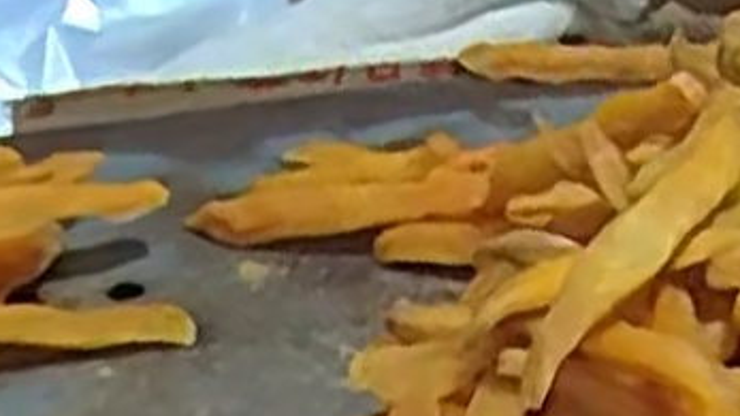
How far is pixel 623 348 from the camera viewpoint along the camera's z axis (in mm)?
397

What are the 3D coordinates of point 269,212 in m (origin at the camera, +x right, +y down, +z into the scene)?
(-0.042, 0.002, 0.673)

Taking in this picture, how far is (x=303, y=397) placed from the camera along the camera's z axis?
56.8 cm

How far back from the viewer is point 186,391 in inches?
22.49

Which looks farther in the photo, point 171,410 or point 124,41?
point 124,41

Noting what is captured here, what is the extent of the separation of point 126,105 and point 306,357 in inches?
10.58

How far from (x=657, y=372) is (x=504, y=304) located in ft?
0.221

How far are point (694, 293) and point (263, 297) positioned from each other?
23.5 centimetres

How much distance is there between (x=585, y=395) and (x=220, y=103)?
0.438m

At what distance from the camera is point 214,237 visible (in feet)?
2.210

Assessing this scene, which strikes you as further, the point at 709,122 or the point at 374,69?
the point at 374,69

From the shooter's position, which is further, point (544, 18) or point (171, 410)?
point (544, 18)

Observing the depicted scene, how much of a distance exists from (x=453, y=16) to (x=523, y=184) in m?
0.237

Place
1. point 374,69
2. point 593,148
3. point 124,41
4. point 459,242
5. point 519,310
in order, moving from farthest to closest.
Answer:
point 124,41 > point 374,69 > point 459,242 > point 593,148 > point 519,310

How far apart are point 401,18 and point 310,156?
179 mm

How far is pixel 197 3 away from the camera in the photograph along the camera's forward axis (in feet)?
3.383

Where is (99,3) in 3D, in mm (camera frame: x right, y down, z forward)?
(-176, -133, 1043)

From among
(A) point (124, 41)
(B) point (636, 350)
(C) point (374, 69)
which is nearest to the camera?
(B) point (636, 350)

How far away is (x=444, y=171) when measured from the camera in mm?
668

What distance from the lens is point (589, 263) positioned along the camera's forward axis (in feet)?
1.346

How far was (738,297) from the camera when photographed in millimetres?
434

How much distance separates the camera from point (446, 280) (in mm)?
643

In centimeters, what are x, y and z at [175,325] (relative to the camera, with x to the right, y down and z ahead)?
(-7.3, 4.4, 60.6)
